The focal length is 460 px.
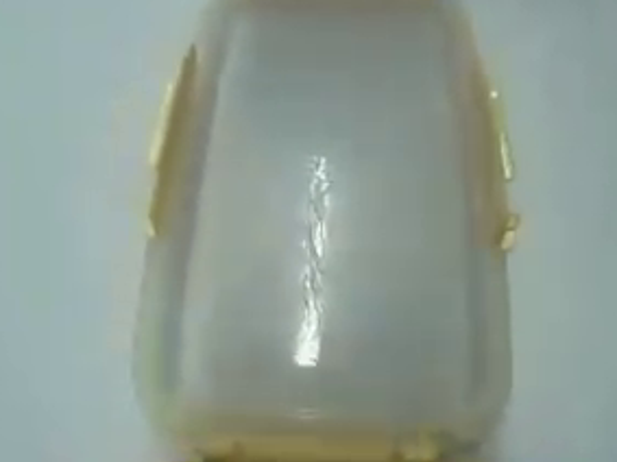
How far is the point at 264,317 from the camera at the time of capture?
0.450 feet

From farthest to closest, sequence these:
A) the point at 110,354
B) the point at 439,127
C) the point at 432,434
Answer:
the point at 439,127 → the point at 110,354 → the point at 432,434

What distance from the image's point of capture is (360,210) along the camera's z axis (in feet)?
0.49

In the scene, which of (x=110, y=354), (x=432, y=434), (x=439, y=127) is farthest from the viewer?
(x=439, y=127)

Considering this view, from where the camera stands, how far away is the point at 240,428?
117mm

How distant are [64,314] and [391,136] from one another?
5.08 inches

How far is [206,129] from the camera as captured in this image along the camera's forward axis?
0.534 ft

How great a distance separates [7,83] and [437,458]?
234 millimetres

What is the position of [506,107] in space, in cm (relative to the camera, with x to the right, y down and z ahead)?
(7.6, -4.8, 16.3)

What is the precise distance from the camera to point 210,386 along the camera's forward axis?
0.404ft

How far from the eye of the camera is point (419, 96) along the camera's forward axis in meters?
0.17

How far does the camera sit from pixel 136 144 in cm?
16.2

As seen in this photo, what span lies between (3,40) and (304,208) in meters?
0.20

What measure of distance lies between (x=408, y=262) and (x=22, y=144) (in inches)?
6.32

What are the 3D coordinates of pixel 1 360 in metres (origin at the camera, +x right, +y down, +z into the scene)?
(-0.111, 0.044, 0.134)

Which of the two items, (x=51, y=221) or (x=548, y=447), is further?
(x=51, y=221)

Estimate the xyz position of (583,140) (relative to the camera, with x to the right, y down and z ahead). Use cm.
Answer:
(10.7, -3.7, 15.7)

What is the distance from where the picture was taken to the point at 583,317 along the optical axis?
0.435ft

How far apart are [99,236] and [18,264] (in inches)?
1.44

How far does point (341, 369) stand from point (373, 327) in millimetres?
17

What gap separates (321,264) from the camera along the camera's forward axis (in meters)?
0.14

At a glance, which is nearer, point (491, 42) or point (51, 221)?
point (51, 221)
